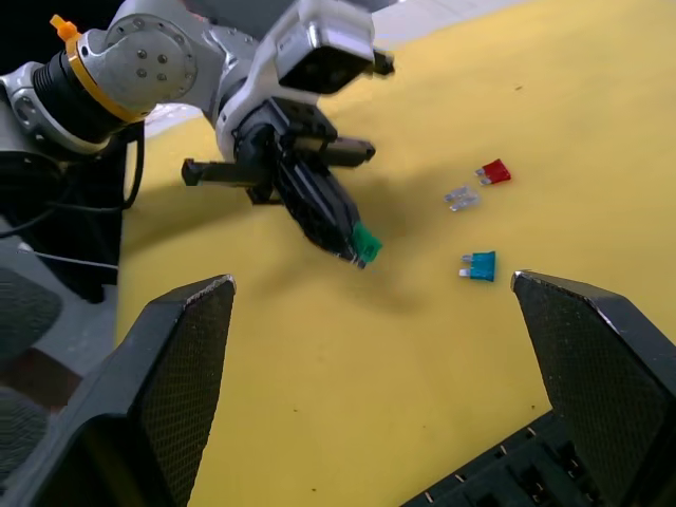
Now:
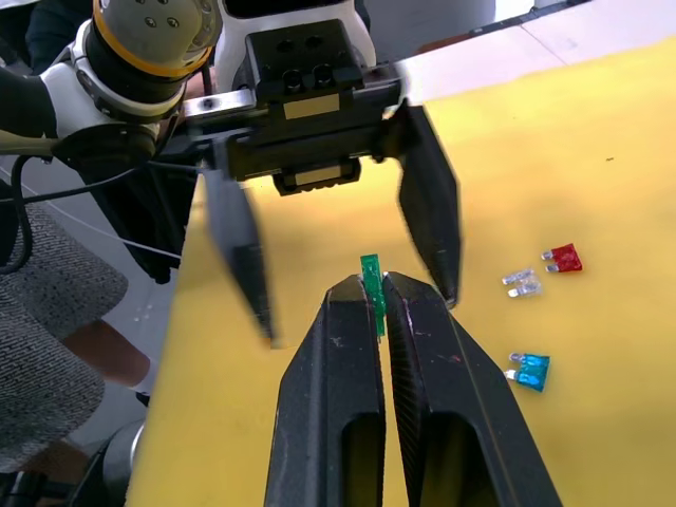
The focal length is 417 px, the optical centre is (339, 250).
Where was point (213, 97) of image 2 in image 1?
moved
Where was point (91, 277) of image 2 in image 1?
[17, 299]
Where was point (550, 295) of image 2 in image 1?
[486, 203]
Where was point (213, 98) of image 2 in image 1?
moved
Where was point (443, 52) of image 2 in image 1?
hidden
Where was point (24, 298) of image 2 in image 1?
out of view
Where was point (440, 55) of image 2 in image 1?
hidden
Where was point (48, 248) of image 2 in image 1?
out of view
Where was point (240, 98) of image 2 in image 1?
moved
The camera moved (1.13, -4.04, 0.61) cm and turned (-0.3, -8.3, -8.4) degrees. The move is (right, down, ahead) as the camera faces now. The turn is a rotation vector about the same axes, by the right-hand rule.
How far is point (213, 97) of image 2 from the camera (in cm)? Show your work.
Same point in image 1: it moved, so can't triangulate
Estimated depth ≈ 14.5 cm
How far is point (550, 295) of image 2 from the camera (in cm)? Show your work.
Same point in image 1: (486, 203)
Lens distortion: small
Without the rotation = (486, 203) rotated by (0.3, 8.3, 8.4) degrees = (564, 226)
Parallax in y = 226 - 295 = -69 px
Pixels from centre = 226 - 250 = -24 px
Depth = (focal length · move down - pixels from centre · move ahead) / parallax = (417 · (-4.04) - (-24) · 0.61) / (-69) = (-1684.68 - (-14.64)) / (-69) = -1670.04 / (-69) = 24.2 cm
